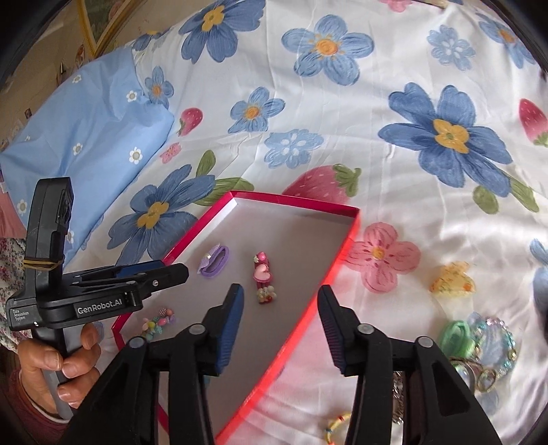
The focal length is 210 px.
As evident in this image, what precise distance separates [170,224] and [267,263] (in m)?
0.215

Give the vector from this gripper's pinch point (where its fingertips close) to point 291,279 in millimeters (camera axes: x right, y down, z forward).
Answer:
(13, 10, 83)

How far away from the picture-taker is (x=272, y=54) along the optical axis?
329mm

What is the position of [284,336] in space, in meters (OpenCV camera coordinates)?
(0.006, 0.090, 0.172)

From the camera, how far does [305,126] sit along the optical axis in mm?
380

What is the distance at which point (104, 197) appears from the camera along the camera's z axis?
1.493 feet

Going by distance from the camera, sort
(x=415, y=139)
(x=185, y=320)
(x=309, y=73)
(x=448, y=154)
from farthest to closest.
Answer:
(x=309, y=73)
(x=415, y=139)
(x=448, y=154)
(x=185, y=320)

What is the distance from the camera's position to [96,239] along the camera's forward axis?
1.290ft

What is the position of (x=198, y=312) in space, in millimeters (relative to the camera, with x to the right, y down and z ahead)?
(-91, 89, 218)

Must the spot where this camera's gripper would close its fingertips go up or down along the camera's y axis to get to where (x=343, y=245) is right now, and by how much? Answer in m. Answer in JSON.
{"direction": "up", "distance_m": 0.027}

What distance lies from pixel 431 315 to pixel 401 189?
16.2cm

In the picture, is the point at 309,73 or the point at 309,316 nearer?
the point at 309,316

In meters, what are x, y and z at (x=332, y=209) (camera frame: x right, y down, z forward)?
(0.063, -0.029, 0.237)

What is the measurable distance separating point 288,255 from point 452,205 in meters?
0.217

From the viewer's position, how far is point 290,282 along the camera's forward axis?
0.690 ft

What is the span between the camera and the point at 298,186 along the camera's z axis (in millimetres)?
316

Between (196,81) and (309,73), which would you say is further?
(196,81)

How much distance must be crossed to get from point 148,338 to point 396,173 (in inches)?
15.57

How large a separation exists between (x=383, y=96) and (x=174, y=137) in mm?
597

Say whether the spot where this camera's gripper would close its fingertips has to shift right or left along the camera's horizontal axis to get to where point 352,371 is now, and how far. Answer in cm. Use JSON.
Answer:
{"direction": "right", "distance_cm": 2.7}

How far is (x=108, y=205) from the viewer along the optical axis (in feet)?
1.538

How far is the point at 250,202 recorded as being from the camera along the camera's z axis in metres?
0.319

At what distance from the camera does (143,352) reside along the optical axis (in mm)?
59

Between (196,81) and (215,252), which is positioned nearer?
(215,252)

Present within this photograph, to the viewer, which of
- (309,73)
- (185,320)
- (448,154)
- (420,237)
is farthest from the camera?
(309,73)

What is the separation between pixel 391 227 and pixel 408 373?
0.184 meters

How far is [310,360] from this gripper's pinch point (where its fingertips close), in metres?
0.079
